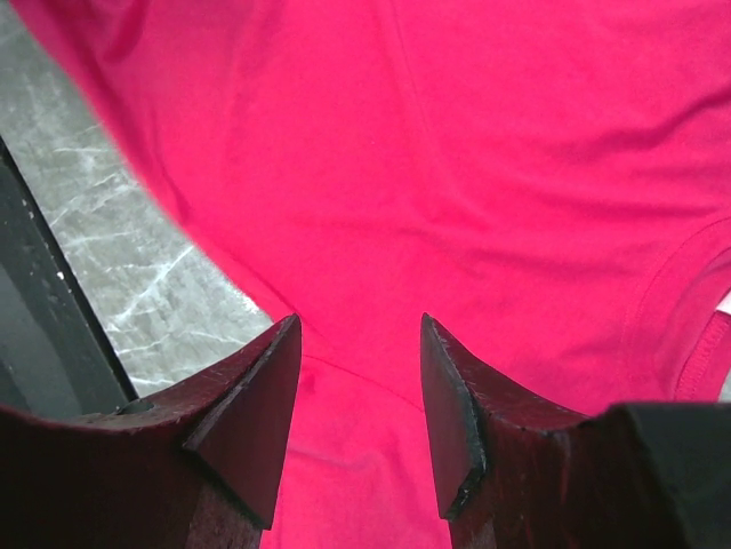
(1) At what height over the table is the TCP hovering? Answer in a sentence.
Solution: I'd estimate 0.164 m.
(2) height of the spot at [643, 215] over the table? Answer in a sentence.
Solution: It's 0.016 m up.
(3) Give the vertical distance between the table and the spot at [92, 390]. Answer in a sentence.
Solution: Its height is 0.000 m.
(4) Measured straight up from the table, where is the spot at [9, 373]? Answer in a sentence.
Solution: It's 0.000 m up.
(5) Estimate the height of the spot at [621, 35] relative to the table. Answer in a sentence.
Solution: Its height is 0.016 m.
